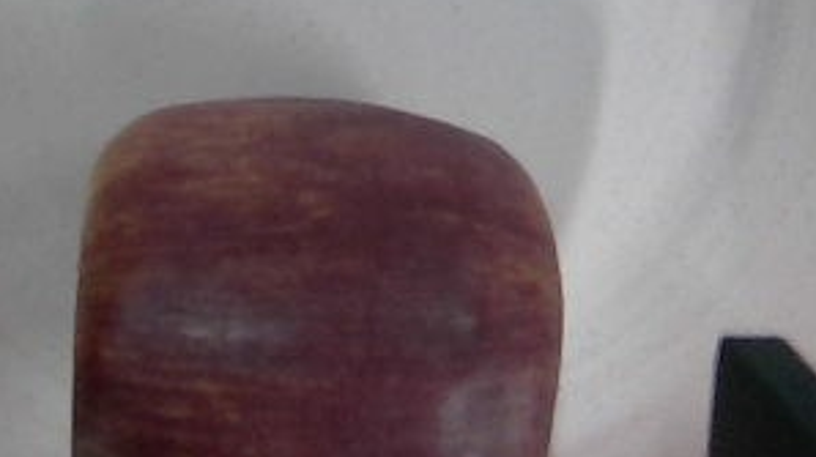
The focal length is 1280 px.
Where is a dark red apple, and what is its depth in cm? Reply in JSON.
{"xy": [321, 305], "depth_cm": 15.9}
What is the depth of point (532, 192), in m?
0.183
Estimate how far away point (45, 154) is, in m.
0.227
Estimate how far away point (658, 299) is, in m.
0.233
